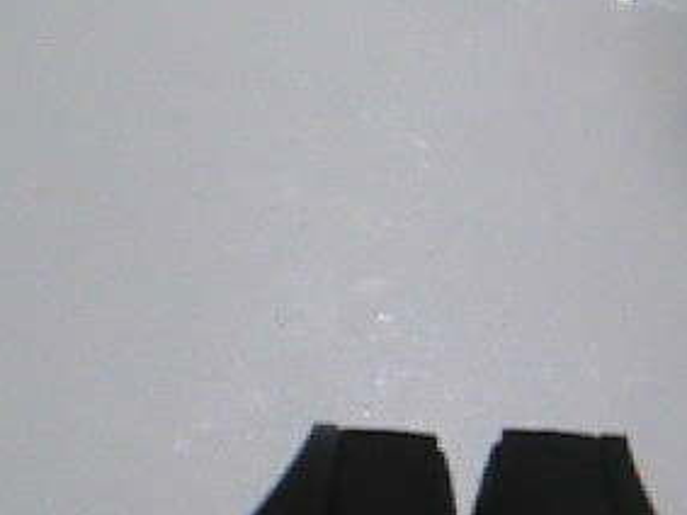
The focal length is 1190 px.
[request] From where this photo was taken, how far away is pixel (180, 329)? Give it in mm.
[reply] 413 mm
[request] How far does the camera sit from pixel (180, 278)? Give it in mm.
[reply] 428 mm
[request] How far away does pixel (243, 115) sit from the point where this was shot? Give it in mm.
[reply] 485 mm
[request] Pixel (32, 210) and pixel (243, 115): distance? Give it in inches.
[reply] 3.5 in
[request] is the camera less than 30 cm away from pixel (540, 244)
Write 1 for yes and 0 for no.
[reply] 0
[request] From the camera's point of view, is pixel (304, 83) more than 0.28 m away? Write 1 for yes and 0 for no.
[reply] 1
